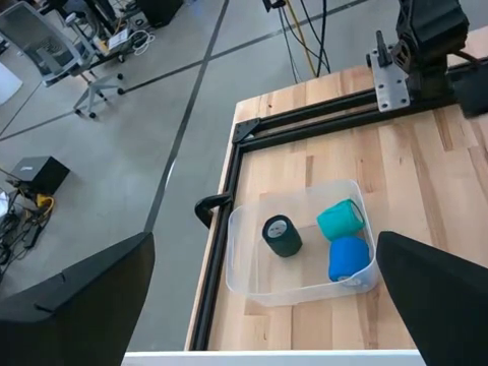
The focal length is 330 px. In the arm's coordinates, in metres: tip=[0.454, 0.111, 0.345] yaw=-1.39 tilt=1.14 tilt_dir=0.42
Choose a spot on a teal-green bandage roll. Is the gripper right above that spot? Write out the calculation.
Teal-green bandage roll: pixel (342, 222)
Going straight down, the gripper lands: below the image
Error right in the image ~ -0.009 m
Error up in the image ~ 0.206 m
Image right, in the arm's axes = (cos(yaw), sin(yaw)) = (cos(-1.39), sin(-1.39)) = (0.180, -0.984)
Image up, in the arm's axes = (-sin(yaw), cos(yaw)) = (0.984, 0.180)
Move = error right * image right + error up * image up = -0.009 * (0.180, -0.984) + 0.206 * (0.984, 0.180) = (0.201, 0.046) m
Target = tip + move = (0.454, 0.111) + (0.201, 0.046) = (0.655, 0.157) m
Distance to move = sqrt(0.201**2 + 0.046**2) = 0.206 m
Lined up (within 0.02 m)? 0.206 >= 0.02, so no
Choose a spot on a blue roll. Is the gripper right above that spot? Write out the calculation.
Blue roll: pixel (349, 248)
Going straight down, the gripper lands: below the image
Error right in the image ~ -0.010 m
Error up in the image ~ 0.167 m
Image right, in the arm's axes = (cos(yaw), sin(yaw)) = (cos(-1.39), sin(-1.39)) = (0.180, -0.984)
Image up, in the arm's axes = (-sin(yaw), cos(yaw)) = (0.984, 0.180)
Move = error right * image right + error up * image up = -0.010 * (0.180, -0.984) + 0.167 * (0.984, 0.180) = (0.163, 0.040) m
Target = tip + move = (0.454, 0.111) + (0.163, 0.040) = (0.617, 0.151) m
Distance to move = sqrt(0.163**2 + 0.040**2) = 0.168 m
Lined up (within 0.02 m)? 0.168 >= 0.02, so no
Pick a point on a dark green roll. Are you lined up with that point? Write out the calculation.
Dark green roll: pixel (281, 235)
Going straight down, the gripper lands: below the image
Error right in the image ~ -0.094 m
Error up in the image ~ 0.200 m
Image right, in the arm's axes = (cos(yaw), sin(yaw)) = (cos(-1.39), sin(-1.39)) = (0.180, -0.984)
Image up, in the arm's axes = (-sin(yaw), cos(yaw)) = (0.984, 0.180)
Move = error right * image right + error up * image up = -0.094 * (0.180, -0.984) + 0.200 * (0.984, 0.180) = (0.180, 0.128) m
Target = tip + move = (0.454, 0.111) + (0.180, 0.128) = (0.634, 0.239) m
Distance to move = sqrt(0.180**2 + 0.128**2) = 0.221 m
Lined up (within 0.02 m)? 0.221 >= 0.02, so no
